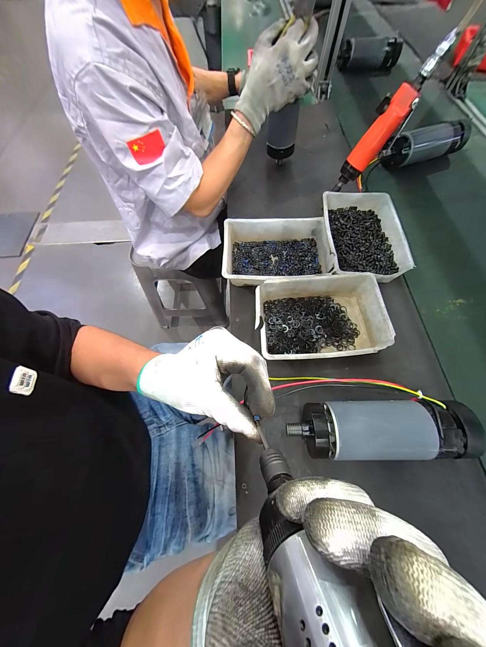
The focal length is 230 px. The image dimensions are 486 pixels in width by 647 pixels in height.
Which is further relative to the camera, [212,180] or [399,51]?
[399,51]

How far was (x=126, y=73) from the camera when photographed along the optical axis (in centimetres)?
33.4

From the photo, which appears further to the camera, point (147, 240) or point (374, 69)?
point (374, 69)

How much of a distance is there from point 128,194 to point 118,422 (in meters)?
0.503

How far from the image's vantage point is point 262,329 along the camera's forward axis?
0.355m

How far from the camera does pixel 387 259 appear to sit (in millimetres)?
441

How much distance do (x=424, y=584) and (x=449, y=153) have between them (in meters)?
0.931

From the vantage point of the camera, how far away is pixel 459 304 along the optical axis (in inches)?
17.15

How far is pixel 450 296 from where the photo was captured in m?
0.442

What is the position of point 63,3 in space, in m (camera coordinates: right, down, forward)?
(-0.237, -0.424, 0.300)

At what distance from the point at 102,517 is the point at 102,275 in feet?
5.243

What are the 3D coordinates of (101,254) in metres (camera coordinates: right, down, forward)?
(-0.962, -0.471, 1.544)

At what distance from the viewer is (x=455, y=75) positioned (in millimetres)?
743

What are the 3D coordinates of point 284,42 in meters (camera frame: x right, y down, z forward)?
(0.068, -0.456, 0.368)

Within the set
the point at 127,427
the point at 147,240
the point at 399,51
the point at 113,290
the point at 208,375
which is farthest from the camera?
the point at 113,290

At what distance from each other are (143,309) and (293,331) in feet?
4.309

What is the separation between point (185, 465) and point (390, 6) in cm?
233.6

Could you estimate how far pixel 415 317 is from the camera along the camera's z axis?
423 millimetres

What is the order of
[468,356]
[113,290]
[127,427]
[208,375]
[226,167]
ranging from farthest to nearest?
[113,290] → [226,167] → [468,356] → [127,427] → [208,375]

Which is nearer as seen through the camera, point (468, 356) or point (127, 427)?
point (127, 427)

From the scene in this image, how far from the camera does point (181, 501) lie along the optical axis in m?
0.405

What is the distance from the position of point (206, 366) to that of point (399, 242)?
445 mm

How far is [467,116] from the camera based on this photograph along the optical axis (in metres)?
0.710
